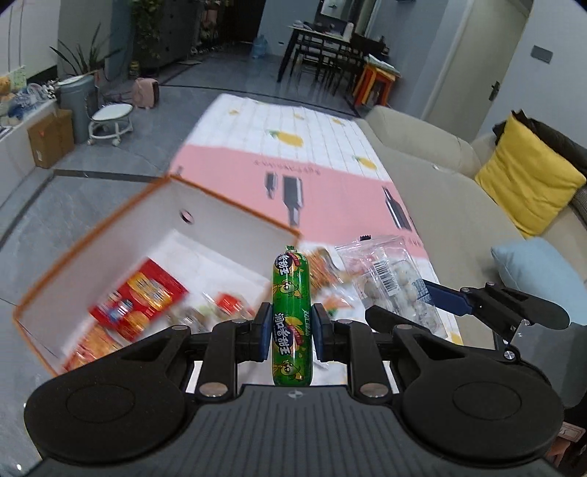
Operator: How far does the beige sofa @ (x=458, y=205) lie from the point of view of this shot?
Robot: 0.761 metres
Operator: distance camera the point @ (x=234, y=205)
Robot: 0.341 metres
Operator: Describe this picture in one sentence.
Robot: A black gripper holds a slim green packet upright in a living room, with an open box of packaged items and a sofa with cushions behind it.
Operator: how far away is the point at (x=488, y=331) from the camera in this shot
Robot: 0.442 metres
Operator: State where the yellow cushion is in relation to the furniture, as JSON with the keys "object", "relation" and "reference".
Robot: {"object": "yellow cushion", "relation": "on", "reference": "sofa"}
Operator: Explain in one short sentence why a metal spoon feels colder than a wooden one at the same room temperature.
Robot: Metal conducts heat away from your hand faster than wood does.
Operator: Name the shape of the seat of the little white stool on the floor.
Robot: Round
